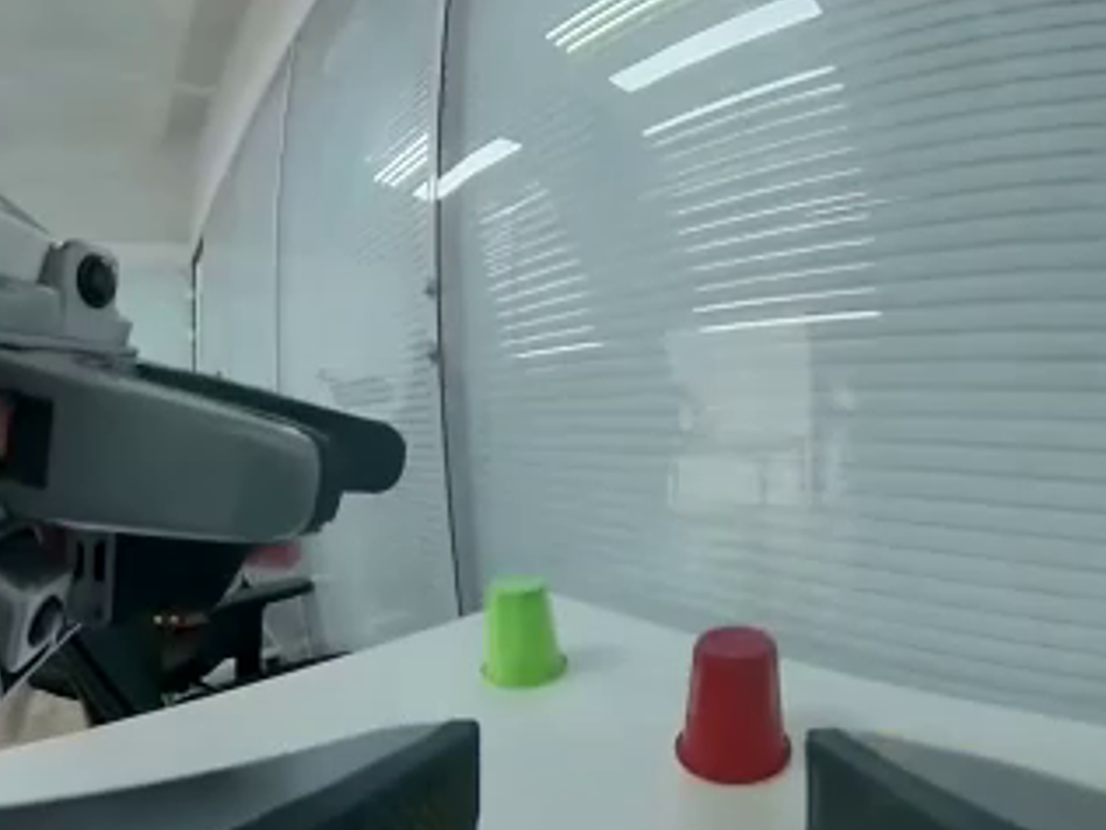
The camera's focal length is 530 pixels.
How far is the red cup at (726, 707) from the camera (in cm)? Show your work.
Physical span ≈ 5.8 cm
Edge pixels: (684, 707), (782, 707)
Span in pixels = 782 − 684 = 98 px
Depth = focal length × physical span ÷ span in pixels = 530 × 5.8 ÷ 98 = 31.4 cm
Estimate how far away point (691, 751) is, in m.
0.297
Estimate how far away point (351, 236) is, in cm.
101.7
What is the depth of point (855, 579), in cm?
46.0
